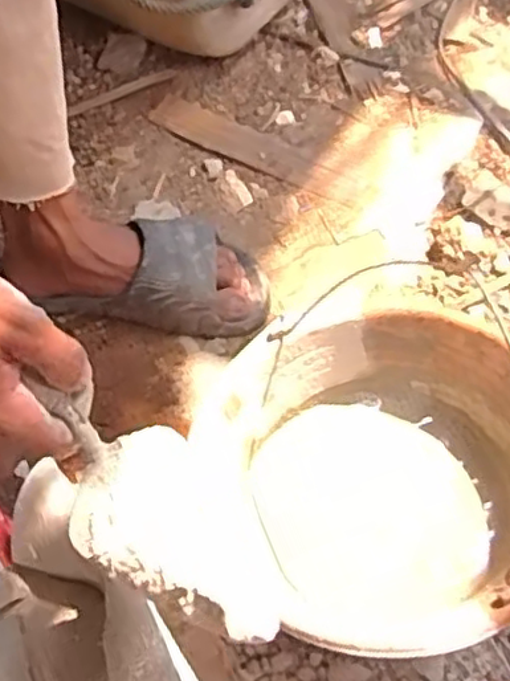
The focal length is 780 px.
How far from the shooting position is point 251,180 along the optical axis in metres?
0.876

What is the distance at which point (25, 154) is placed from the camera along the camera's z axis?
631 millimetres

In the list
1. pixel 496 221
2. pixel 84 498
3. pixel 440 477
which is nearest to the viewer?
pixel 84 498

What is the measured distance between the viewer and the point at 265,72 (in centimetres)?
95.5

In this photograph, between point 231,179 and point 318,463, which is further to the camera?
point 231,179

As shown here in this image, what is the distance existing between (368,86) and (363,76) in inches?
0.66

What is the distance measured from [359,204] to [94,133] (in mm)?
323

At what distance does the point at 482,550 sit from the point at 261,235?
0.411 metres

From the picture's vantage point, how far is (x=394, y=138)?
90.3 centimetres

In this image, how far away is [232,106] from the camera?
0.936 metres

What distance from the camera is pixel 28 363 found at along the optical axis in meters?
0.408

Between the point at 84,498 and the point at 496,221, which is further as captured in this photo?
the point at 496,221

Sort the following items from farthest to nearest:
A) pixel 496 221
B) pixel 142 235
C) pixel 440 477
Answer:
pixel 496 221 > pixel 142 235 > pixel 440 477

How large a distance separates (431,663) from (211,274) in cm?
38.1

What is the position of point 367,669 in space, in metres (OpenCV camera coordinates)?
(0.083, 0.248, 0.611)

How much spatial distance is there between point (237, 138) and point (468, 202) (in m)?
0.269

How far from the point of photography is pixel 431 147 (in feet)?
2.922

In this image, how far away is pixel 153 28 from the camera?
0.901m

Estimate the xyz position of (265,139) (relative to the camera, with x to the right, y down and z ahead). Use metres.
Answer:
(0.011, -0.235, 0.910)

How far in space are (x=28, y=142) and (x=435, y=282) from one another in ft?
1.384

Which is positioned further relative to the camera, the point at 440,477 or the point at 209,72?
the point at 209,72

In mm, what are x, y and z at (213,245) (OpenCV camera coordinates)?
(-42, -95, 776)

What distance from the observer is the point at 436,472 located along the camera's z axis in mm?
609
